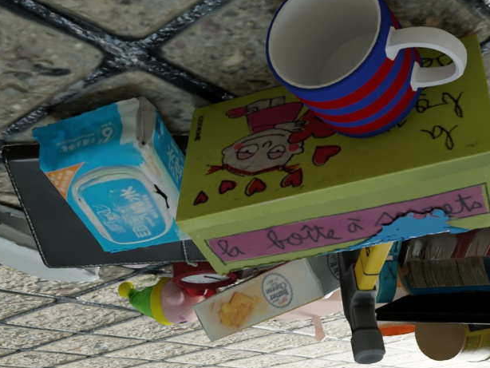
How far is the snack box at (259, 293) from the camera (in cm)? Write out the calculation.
Edge pixels: (199, 322), (337, 266)
Actual size ≈ 19.1 cm
Size in the image = sqrt((337 - 199)^2 + (322 - 266)^2) = 149 px
Focal length ≈ 730 px
Depth = focal length * actual size / size in the image = 730 * 19.1 / 149 = 93.6 cm
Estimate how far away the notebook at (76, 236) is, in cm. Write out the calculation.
Edge pixels: (7, 145), (193, 261)
Actual size ≈ 20.2 cm
Size in the image = sqrt((193 - 7)^2 + (261 - 145)^2) = 219 px
Depth = focal length * actual size / size in the image = 730 * 20.2 / 219 = 67.3 cm
